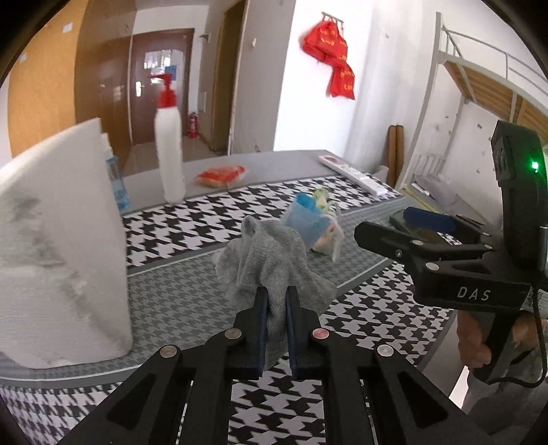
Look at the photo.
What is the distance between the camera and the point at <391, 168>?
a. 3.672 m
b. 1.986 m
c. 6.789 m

b.

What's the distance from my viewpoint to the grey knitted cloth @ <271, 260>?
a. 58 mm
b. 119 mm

b.

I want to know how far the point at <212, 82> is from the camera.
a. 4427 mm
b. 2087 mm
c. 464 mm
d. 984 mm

b.

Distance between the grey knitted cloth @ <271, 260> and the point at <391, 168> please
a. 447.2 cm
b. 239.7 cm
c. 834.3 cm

b.

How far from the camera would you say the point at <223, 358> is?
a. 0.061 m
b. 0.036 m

a.

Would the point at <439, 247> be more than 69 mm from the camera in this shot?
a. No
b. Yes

b.

